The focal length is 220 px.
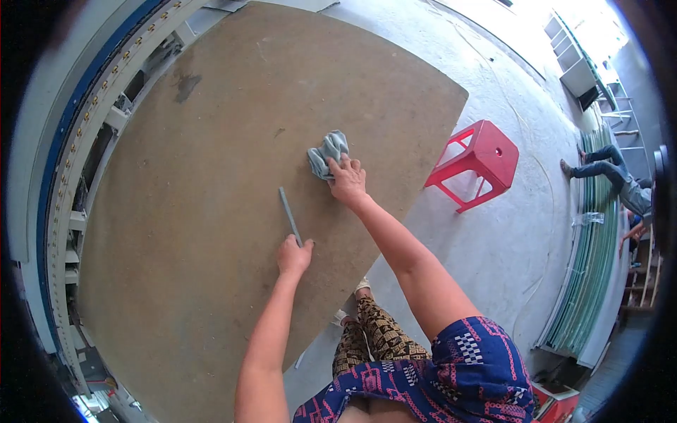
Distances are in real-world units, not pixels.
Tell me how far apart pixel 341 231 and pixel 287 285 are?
0.23 meters

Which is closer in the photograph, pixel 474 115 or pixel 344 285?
pixel 344 285

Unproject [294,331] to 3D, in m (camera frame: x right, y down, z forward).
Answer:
(-0.127, 0.363, 0.515)

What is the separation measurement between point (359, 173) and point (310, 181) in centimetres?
13.9

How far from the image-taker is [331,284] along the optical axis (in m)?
0.54

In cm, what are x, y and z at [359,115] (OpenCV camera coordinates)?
(5.8, -25.5, 60.8)

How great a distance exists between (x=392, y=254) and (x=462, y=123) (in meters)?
1.41

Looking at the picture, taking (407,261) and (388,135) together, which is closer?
(407,261)

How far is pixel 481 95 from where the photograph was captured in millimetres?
1367

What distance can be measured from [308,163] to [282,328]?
16.51 inches

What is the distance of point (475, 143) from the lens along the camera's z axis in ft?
2.52

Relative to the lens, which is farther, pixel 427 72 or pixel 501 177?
pixel 501 177

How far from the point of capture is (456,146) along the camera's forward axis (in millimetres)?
1228

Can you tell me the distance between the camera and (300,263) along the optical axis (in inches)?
16.85

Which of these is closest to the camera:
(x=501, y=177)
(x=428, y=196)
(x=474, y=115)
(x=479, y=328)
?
(x=479, y=328)

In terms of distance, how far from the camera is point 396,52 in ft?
2.20

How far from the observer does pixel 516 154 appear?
77.2 cm

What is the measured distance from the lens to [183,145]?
58.8 cm

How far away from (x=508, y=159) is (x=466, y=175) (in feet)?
1.54

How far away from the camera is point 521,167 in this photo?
133.1cm

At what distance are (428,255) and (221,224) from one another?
1.741 feet

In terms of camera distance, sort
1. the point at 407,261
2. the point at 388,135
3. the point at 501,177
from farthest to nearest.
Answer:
the point at 501,177 > the point at 388,135 > the point at 407,261

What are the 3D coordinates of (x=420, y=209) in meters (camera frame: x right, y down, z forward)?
(0.463, 0.049, 1.181)
